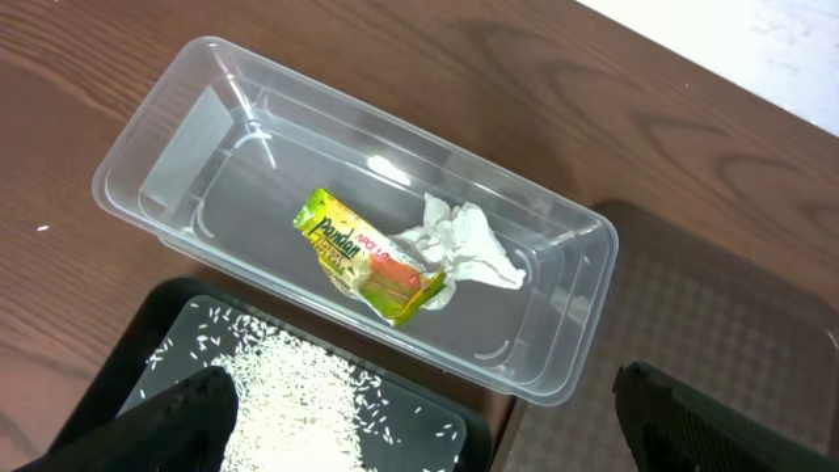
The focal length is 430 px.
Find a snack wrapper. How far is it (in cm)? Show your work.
Location: (374, 273)
Opposite edges: (341, 291), (381, 234)
Size in the image = sqrt((381 - 341)^2 + (291 - 234)^2) = 70 px
Physical size: about 5.6 cm
Distance from the camera = focal length * physical size / size in the image = 430 * 5.6 / 70 = 34.4 cm
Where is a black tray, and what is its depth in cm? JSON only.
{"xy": [126, 375], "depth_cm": 31.0}
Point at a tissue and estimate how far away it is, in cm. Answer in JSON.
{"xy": [452, 243], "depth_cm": 33.9}
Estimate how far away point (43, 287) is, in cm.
32.9
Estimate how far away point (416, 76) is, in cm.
42.1
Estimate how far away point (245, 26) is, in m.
0.411
